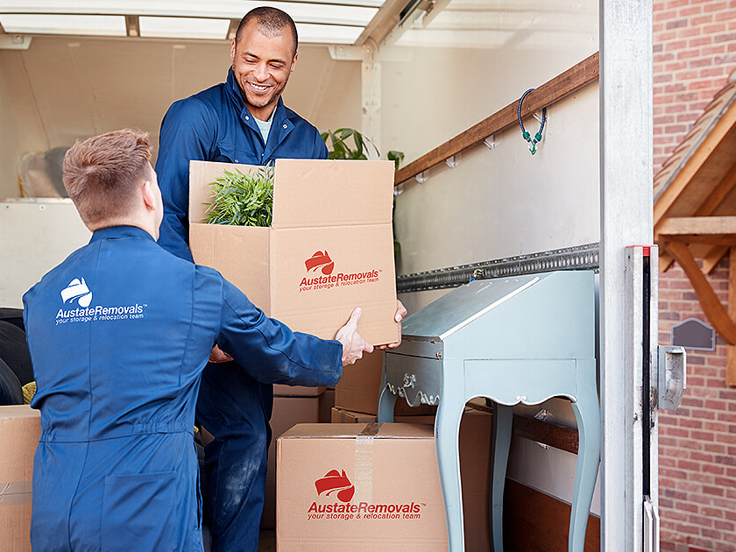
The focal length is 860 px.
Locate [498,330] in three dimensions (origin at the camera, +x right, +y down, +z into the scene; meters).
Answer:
(0.35, 0.15, 2.30)

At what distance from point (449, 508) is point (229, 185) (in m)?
1.04

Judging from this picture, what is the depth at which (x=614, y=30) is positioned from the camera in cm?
212

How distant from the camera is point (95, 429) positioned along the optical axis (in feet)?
5.65

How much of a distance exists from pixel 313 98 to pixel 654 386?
145 inches

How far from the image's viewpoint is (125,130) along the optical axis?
1935 mm

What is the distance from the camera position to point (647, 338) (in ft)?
6.96

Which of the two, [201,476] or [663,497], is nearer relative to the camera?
[201,476]

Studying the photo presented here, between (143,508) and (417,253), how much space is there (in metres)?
2.62

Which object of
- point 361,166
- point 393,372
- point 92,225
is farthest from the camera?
point 393,372

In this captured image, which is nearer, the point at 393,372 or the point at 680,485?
the point at 393,372

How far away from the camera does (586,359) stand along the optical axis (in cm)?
233

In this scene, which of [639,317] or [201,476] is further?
[201,476]

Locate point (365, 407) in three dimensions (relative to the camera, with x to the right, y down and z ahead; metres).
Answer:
(-0.01, 0.52, 3.37)

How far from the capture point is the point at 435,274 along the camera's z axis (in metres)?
3.80

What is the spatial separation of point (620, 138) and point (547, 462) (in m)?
1.07

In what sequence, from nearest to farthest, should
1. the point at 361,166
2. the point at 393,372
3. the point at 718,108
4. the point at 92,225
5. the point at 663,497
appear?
the point at 92,225
the point at 361,166
the point at 393,372
the point at 718,108
the point at 663,497

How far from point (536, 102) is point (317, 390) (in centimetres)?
181

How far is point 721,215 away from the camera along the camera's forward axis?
5.92m

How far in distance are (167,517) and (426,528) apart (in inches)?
35.0

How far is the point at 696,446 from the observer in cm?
624

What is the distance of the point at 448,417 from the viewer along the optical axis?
2262mm

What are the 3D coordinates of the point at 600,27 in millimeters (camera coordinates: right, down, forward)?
(582, -621, 2138)
